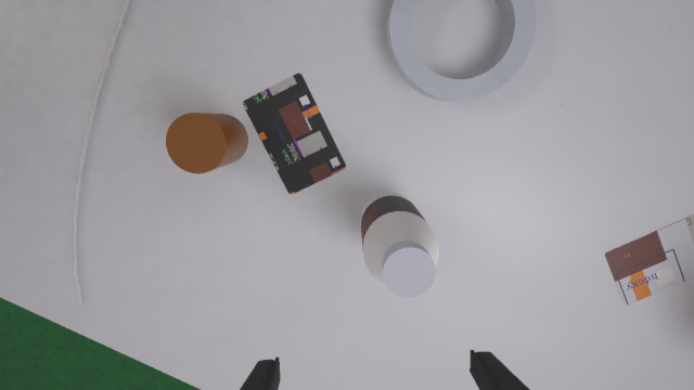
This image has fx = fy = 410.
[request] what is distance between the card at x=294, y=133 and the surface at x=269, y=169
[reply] Roughly 3.7cm
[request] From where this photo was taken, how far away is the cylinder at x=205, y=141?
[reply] Roughly 28.0cm
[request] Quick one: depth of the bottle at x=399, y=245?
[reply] Roughly 23.7cm
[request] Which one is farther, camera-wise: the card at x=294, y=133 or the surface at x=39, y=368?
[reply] The surface at x=39, y=368
